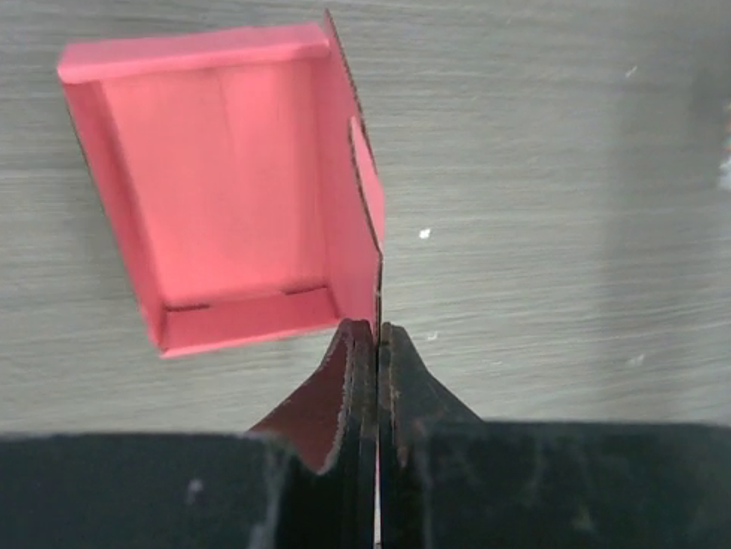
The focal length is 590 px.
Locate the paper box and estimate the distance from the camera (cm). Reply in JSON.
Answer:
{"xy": [230, 205], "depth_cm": 23.9}

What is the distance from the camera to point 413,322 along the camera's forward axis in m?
0.34

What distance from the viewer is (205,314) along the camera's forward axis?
0.26 m

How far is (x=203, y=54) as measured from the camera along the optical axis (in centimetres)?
17.8

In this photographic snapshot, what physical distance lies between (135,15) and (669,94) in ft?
1.05

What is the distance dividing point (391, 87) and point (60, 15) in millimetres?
162

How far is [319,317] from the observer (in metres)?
0.27

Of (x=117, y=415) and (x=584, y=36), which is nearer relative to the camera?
(x=117, y=415)

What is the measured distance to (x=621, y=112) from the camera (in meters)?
0.36

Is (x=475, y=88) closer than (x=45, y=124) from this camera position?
No

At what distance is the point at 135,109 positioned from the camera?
0.662 feet

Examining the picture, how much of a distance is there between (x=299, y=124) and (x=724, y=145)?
0.32 meters

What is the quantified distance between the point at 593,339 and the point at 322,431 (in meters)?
0.34

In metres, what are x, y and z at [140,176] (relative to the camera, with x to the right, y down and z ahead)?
(-0.084, -0.036, 0.221)

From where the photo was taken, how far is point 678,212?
1.272ft

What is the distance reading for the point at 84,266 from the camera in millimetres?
288

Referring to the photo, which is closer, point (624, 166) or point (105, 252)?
point (105, 252)

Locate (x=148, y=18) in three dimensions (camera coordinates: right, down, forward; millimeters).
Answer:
(-103, -121, 279)
